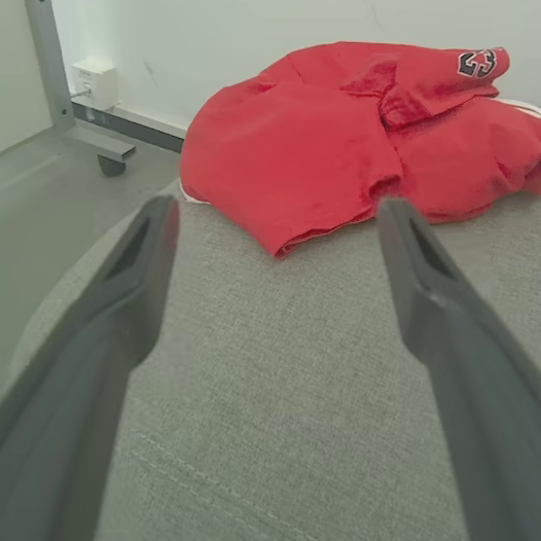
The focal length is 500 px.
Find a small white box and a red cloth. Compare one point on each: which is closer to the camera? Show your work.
Small white box: pixel (92, 71), depth ≈ 106.9 cm
Red cloth: pixel (366, 120), depth ≈ 35.3 cm
Depths: 35.3 < 106.9
Closer: red cloth
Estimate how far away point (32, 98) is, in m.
0.938
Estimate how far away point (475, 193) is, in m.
0.311
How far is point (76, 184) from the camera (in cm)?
105.5
